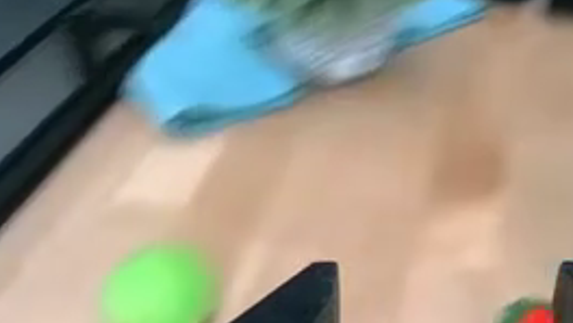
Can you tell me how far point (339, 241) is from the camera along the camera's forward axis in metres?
0.404

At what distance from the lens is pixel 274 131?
502 millimetres

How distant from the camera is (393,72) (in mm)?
560

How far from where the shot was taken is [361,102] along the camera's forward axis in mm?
525

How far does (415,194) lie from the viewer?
43.4 cm

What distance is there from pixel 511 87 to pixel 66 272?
0.342m

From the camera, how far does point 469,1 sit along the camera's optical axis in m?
0.632

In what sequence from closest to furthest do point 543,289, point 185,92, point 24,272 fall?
point 543,289 → point 24,272 → point 185,92

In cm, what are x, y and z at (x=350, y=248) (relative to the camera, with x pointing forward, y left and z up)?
(40.0, -3.8, -5.0)

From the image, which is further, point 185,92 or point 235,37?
point 235,37

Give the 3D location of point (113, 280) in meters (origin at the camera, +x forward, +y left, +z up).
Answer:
(0.344, 0.080, -0.056)

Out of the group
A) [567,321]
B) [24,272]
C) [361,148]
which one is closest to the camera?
[567,321]

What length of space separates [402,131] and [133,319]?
0.238m

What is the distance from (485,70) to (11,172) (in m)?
0.352

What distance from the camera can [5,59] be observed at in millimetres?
2415

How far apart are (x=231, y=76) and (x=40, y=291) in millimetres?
218

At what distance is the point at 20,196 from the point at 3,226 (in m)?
0.023

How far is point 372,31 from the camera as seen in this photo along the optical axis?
51.4cm

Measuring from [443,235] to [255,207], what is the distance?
116 millimetres

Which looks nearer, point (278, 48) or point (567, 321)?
point (567, 321)

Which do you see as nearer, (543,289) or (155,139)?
(543,289)

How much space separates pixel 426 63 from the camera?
1.861 feet

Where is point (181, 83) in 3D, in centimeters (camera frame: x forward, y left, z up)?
(53.2, 7.5, 5.7)
